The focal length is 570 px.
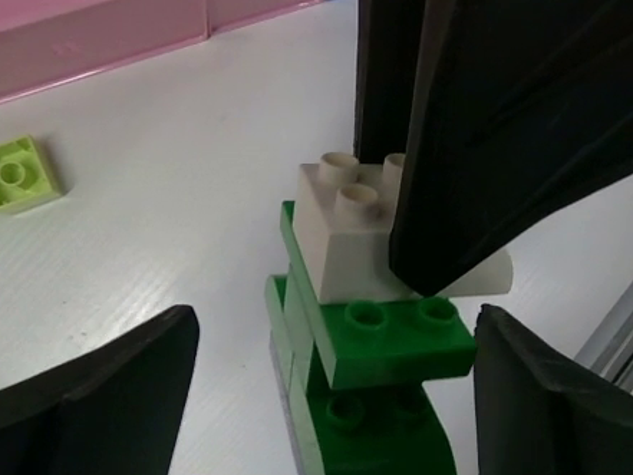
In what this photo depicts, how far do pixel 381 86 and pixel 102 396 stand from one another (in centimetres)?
9.0

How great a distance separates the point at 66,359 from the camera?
309mm

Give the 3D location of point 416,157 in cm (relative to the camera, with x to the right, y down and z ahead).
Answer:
(1.8, -1.4, 10.2)

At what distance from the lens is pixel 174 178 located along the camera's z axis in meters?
0.327

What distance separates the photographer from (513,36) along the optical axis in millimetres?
91

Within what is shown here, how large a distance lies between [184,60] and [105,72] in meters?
0.044

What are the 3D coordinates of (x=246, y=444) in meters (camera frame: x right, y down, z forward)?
(-0.040, 0.119, 0.322)

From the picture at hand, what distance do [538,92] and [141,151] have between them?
268 millimetres

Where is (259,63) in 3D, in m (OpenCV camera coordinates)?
(-0.034, -0.103, 0.340)

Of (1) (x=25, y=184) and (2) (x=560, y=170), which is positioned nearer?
(2) (x=560, y=170)

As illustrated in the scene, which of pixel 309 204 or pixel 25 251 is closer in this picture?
pixel 309 204

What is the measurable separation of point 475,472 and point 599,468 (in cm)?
30.7

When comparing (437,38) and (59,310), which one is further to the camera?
(59,310)

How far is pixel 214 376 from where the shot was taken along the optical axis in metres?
0.322

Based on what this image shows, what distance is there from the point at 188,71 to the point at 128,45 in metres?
0.036

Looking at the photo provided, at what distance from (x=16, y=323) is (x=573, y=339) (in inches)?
13.21

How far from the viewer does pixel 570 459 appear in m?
0.075

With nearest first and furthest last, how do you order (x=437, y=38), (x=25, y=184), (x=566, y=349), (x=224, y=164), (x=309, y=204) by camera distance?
1. (x=437, y=38)
2. (x=309, y=204)
3. (x=25, y=184)
4. (x=224, y=164)
5. (x=566, y=349)

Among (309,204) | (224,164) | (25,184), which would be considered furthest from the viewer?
(224,164)

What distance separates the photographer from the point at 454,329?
12.0cm

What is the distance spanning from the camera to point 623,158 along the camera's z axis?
3.99 inches

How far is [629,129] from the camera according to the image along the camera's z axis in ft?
0.331

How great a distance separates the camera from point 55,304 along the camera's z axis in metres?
0.311
